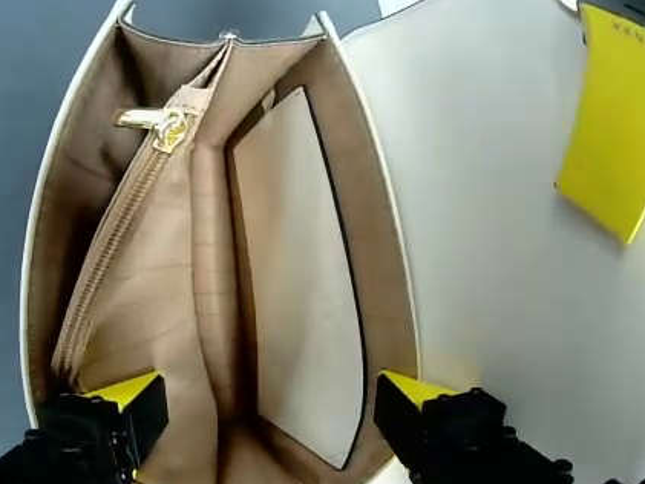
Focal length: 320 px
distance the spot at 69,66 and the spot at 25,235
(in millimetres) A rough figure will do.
103
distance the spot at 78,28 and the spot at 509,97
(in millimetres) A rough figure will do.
227
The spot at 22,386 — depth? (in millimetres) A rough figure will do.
101
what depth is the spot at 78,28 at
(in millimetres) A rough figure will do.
127
